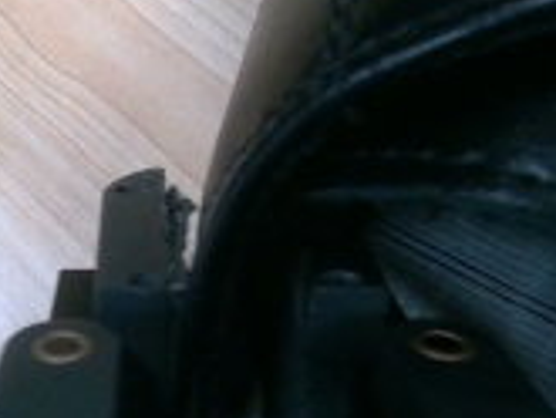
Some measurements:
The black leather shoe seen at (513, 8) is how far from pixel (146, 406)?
5.3 cm

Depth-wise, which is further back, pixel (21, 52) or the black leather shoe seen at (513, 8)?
pixel (21, 52)

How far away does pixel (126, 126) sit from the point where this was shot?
16.0 cm

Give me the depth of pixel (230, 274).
7.9 cm

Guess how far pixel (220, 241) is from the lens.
7.6 cm

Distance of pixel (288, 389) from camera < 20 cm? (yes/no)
yes

